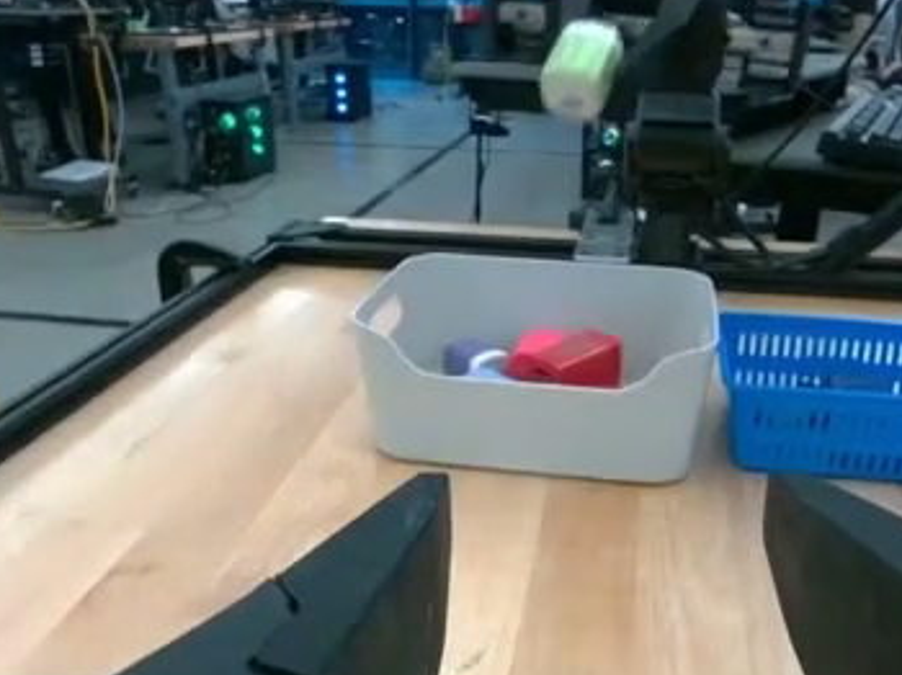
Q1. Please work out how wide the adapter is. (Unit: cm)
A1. about 3.4 centimeters

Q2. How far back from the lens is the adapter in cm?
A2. about 40.3 centimeters

